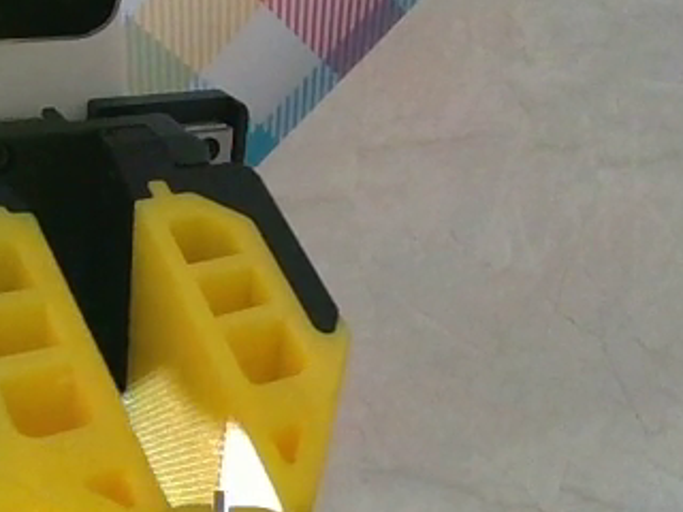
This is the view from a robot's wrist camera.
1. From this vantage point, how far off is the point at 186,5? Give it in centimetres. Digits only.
72
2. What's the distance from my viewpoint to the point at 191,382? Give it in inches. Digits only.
5
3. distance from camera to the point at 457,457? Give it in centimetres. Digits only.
50
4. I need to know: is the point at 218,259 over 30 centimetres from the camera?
No
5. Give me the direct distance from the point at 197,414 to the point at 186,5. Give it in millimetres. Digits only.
656
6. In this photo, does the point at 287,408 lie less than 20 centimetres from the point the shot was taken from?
Yes
